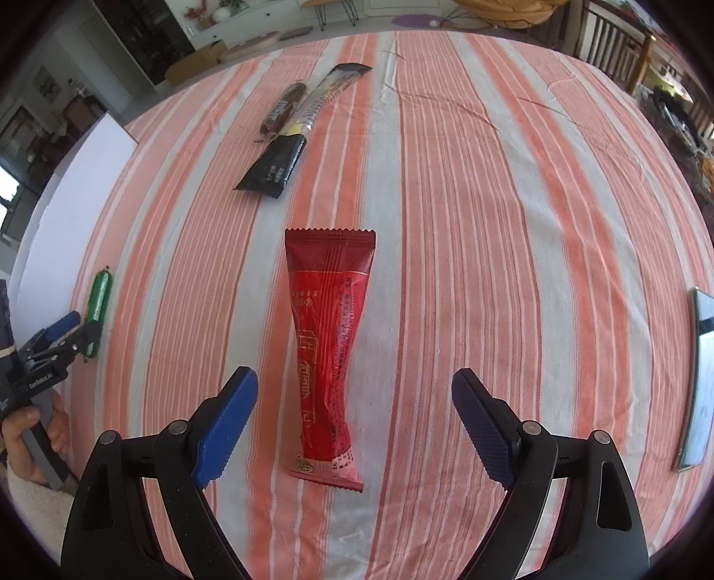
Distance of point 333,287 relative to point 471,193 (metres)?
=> roughly 0.120 metres
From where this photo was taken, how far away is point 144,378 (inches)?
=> 6.8 inches.
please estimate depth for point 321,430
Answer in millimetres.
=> 110 millimetres or so.
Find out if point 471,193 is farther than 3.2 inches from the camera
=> yes
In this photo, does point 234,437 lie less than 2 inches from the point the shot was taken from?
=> no
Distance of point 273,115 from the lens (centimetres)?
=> That's 21.2 centimetres.
